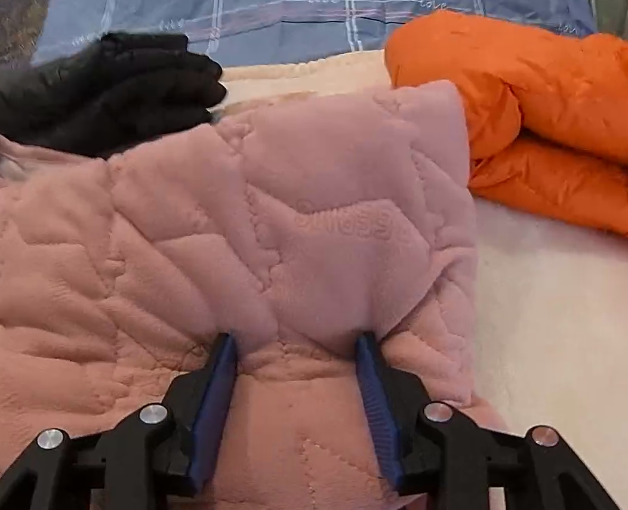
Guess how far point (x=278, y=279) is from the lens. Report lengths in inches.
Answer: 4.7 in
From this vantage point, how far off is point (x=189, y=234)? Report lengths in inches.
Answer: 4.7 in
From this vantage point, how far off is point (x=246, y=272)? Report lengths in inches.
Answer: 4.7 in
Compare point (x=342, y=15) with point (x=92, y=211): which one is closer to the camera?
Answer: Point (x=92, y=211)
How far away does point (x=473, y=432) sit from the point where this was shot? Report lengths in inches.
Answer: 2.8 in
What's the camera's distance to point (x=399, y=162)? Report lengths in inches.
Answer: 4.7 in
